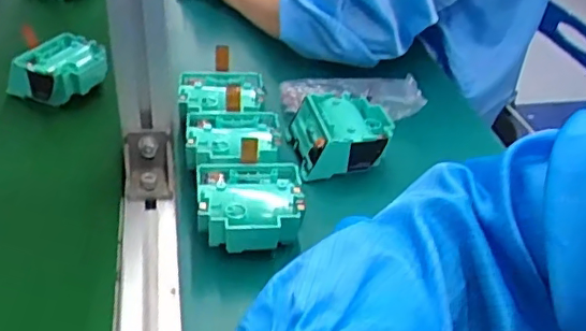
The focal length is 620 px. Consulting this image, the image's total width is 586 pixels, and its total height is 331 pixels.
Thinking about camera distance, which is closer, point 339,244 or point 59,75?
point 339,244

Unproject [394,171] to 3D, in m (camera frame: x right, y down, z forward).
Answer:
(0.127, 0.007, 0.777)

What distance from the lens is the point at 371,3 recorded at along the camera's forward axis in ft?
1.91

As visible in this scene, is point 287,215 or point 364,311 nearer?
point 364,311

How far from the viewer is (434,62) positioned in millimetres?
746

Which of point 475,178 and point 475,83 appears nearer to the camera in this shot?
point 475,178

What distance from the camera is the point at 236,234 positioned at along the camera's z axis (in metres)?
0.41

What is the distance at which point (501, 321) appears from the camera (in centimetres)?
32.5

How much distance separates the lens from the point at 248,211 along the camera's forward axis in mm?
429

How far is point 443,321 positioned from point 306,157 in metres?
0.23

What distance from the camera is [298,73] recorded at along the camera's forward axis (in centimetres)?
69.5

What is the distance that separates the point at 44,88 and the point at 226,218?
0.27m

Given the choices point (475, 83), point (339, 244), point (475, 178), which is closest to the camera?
point (339, 244)

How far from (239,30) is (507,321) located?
528mm

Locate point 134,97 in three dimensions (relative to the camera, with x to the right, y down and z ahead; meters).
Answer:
(-0.129, -0.056, 0.508)

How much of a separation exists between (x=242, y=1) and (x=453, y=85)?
0.889 ft

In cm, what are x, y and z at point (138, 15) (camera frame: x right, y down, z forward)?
(-11.9, -11.5, 48.0)

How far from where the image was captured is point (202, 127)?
49.5cm

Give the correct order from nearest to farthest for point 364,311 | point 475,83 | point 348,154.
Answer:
point 364,311 → point 348,154 → point 475,83

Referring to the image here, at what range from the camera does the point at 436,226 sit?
1.151ft

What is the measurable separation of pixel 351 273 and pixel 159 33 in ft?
0.93

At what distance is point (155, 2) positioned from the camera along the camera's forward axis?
1.590 ft

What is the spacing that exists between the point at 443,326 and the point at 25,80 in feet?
1.49
